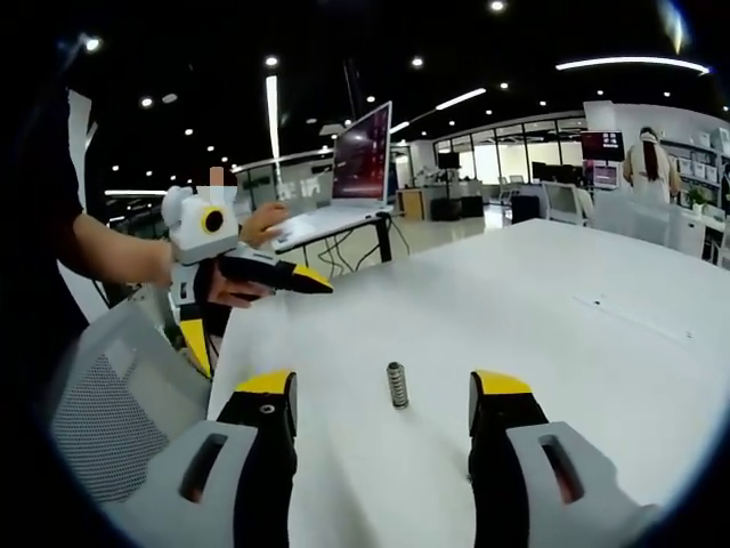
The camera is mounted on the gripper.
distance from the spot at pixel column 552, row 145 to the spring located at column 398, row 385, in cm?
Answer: 608.2 cm
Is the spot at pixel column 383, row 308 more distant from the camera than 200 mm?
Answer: Yep
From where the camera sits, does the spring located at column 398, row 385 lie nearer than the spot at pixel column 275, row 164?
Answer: Yep
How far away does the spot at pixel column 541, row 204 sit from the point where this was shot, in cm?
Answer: 356.1 cm
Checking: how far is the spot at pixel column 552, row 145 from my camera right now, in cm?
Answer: 381.4 cm
